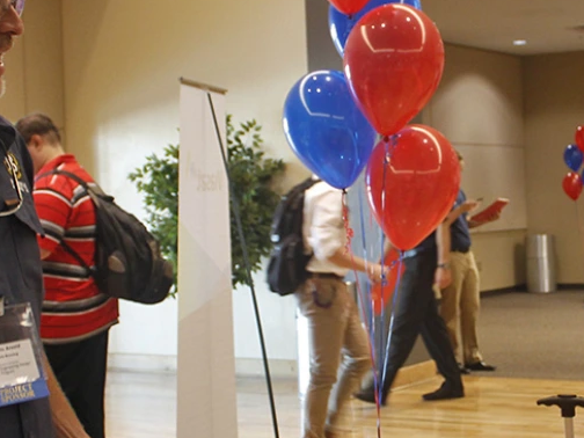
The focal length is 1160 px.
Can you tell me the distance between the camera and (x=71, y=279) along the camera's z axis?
4.05m

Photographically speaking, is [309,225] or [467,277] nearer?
[309,225]

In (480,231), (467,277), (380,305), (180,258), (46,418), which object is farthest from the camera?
(480,231)

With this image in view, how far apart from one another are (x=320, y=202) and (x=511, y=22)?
349 inches

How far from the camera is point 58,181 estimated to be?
3965mm

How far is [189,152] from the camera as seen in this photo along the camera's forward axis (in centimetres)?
349

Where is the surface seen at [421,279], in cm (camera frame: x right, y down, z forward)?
(75, 35, 666)

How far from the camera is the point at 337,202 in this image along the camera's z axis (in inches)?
202

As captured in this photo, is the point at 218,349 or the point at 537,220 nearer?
the point at 218,349

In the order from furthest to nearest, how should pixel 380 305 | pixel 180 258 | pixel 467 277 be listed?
pixel 467 277 > pixel 380 305 > pixel 180 258

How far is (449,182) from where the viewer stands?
4.28 metres

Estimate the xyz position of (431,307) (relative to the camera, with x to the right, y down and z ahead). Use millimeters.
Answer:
(858, 544, 7066)

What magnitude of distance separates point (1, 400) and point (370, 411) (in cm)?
582

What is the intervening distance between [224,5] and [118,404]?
3116 mm

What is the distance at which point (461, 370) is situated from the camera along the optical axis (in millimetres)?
8649

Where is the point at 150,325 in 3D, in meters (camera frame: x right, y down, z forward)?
(-1.14, 0.86, 9.44)

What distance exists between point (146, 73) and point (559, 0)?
15.9 feet

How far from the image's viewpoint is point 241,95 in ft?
28.6

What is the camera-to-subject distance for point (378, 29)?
4.08 m

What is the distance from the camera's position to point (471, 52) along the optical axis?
50.1 ft

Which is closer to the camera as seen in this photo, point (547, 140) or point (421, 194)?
point (421, 194)

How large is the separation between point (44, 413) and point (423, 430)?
16.5 feet

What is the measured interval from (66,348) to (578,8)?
31.8 ft
